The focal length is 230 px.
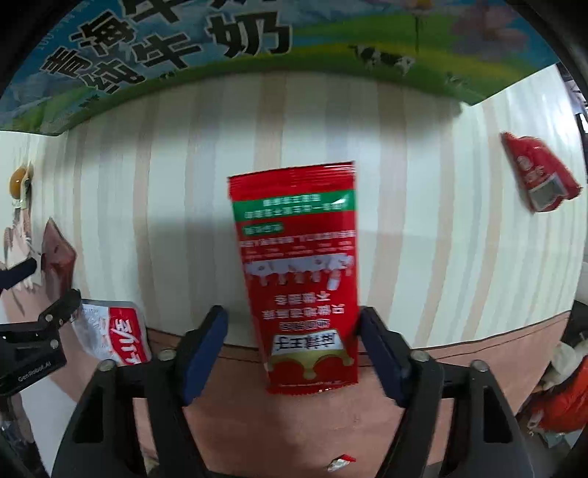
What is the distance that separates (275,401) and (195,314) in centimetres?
8.1

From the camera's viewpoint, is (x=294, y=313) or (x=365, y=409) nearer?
(x=294, y=313)

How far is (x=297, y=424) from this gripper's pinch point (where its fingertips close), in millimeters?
96

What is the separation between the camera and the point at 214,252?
111 mm

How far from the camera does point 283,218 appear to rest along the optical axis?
0.081 meters

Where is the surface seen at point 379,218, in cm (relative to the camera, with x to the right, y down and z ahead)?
(4.2, -1.6, 10.5)

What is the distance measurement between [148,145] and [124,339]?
5.22 inches

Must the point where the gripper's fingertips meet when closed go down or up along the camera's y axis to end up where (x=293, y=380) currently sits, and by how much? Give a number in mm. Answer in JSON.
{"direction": "down", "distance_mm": 31}

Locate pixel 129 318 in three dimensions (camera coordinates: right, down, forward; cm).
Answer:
(-11.2, 4.7, 12.1)

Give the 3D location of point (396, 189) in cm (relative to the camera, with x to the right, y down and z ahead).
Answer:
(5.1, -3.0, 10.2)

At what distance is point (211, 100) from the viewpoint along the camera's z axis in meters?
0.095

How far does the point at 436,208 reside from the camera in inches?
4.04

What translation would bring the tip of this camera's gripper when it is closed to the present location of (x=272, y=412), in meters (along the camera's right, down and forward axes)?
(-0.016, 0.080, 0.003)

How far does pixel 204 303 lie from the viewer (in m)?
0.116

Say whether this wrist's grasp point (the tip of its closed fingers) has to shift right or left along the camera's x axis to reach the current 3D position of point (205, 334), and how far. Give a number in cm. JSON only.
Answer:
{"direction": "left", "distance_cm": 3.8}

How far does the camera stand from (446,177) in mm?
99

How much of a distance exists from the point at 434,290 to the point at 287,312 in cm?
8.6

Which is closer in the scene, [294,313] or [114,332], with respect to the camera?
[294,313]

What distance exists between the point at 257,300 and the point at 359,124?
0.312 ft

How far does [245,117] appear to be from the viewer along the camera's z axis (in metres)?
0.097

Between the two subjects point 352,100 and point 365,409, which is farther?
point 365,409

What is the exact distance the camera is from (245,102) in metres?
0.096

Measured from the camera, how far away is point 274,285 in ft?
0.295

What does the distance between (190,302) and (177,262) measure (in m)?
0.024

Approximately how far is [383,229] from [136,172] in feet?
0.462
